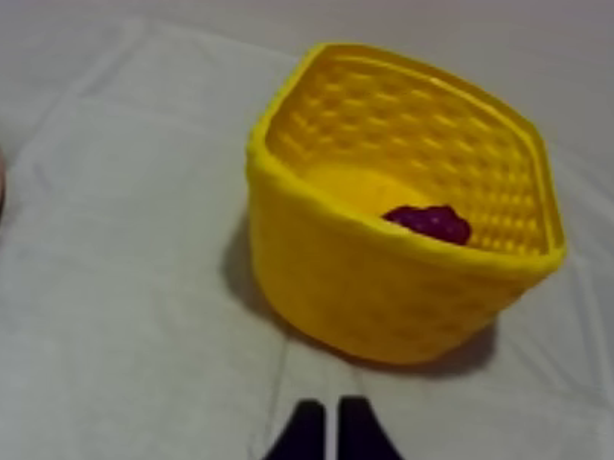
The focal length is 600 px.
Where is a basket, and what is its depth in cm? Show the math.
Pixel: (358, 299)
Opposite edges: (248, 140), (537, 284)
Apparent size = √((537 - 248)² + (284 - 140)²) = 323 px
True size ≈ 16.1 cm
Depth = focal length × true size / apparent size = 600 × 16.1 / 323 = 29.9 cm
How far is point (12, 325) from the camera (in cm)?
28.6
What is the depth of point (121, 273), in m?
0.34
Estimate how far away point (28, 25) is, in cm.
50.9
